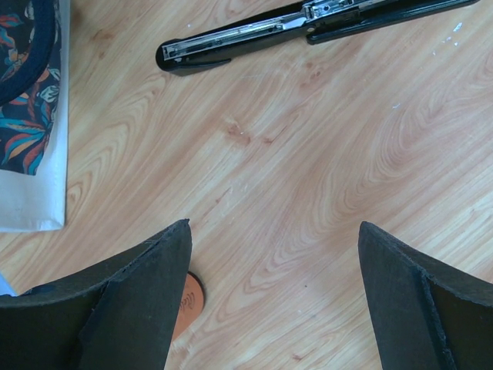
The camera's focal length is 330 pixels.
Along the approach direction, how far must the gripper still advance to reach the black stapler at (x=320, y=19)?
~199 millimetres

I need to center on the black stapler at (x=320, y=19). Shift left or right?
right

